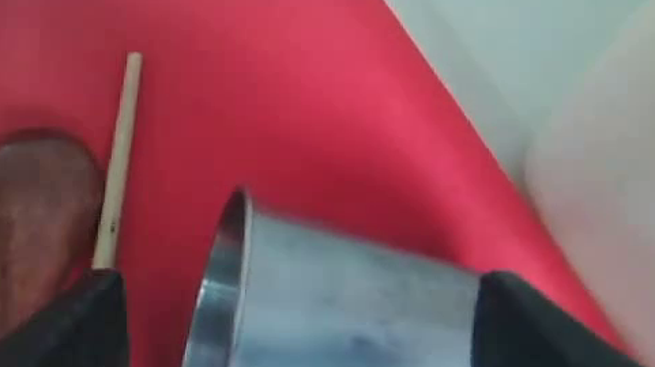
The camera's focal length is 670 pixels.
If the picture stays fixed, which way must the frame move to put the chopstick seen at [124, 131] in the centre, left or right?
left
If the chopstick seen at [124, 131] were reflected across the gripper in the camera view, which side of the gripper would it end up on, left or right?
right
